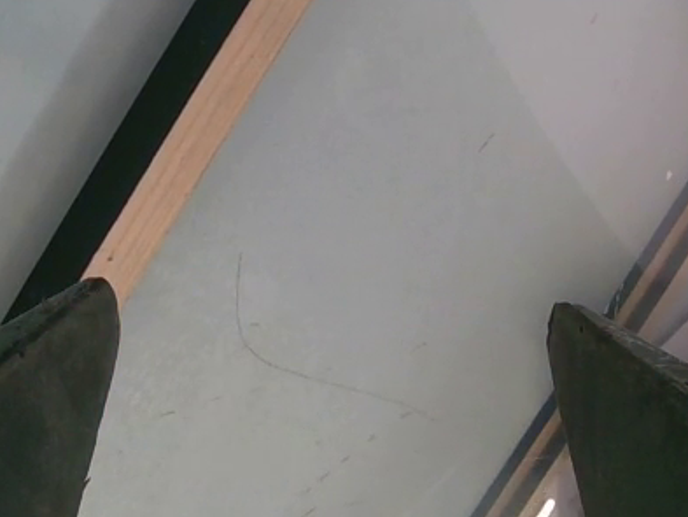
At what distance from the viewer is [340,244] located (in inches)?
10.14

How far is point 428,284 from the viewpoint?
0.30m

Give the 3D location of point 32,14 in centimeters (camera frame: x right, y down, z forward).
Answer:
(-6.8, -5.3, 16.0)

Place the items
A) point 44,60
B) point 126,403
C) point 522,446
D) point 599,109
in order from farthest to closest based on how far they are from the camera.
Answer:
point 522,446
point 599,109
point 126,403
point 44,60

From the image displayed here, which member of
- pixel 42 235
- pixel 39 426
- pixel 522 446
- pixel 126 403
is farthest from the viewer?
pixel 522 446

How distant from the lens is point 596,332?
0.402 ft

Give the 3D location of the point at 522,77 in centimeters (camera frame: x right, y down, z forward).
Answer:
(6.6, -6.7, 27.7)

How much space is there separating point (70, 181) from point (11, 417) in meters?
0.09

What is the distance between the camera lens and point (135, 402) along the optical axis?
233mm

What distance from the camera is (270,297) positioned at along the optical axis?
0.25 meters

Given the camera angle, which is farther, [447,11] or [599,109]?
[599,109]

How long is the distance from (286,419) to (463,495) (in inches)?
6.72

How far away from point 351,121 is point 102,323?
4.62 inches

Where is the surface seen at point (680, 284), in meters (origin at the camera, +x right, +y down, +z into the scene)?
(0.212, 0.016, 0.476)

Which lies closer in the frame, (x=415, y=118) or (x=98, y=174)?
(x=98, y=174)

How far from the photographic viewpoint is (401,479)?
1.191 feet

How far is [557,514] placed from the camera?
0.52 m

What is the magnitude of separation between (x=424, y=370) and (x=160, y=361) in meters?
0.14

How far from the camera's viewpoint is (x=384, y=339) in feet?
0.98

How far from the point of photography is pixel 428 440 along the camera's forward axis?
14.28 inches

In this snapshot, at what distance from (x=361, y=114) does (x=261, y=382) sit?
10.0 cm

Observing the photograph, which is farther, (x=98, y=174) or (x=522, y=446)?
(x=522, y=446)
